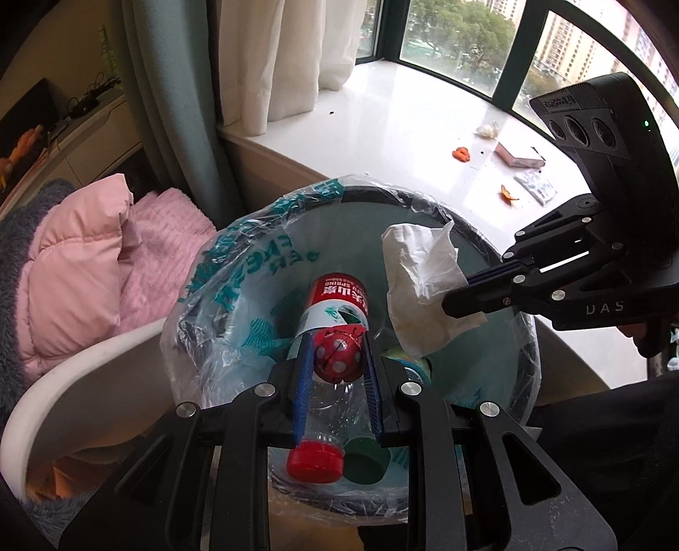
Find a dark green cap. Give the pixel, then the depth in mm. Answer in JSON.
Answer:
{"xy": [366, 462], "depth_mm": 127}

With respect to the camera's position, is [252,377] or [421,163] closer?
[252,377]

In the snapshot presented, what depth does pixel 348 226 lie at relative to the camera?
23.6 cm

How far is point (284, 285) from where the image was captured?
0.266m

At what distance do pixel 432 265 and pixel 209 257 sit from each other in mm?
147

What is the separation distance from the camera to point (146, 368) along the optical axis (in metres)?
0.198

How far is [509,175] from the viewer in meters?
0.434

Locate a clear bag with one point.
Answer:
[204,297]

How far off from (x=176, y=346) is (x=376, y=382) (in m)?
0.121

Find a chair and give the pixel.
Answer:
(64, 382)

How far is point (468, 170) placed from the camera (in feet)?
1.369

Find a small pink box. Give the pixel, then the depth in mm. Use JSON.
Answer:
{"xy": [519, 156], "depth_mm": 434}

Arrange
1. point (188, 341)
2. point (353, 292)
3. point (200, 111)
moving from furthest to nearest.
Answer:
point (200, 111) → point (353, 292) → point (188, 341)

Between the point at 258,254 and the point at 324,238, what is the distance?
0.221ft

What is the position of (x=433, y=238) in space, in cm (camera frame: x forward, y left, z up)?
(16.6, -6.4, 2.5)

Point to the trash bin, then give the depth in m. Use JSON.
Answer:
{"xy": [488, 242], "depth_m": 0.195}

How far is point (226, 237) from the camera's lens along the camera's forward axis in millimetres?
171

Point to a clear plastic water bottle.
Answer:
(335, 305)

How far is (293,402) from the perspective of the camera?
0.074 m

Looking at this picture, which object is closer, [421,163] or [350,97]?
[421,163]

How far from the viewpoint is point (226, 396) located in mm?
129

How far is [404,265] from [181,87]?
0.407m

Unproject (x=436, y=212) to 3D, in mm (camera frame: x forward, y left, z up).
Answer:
(206, -84, 54)
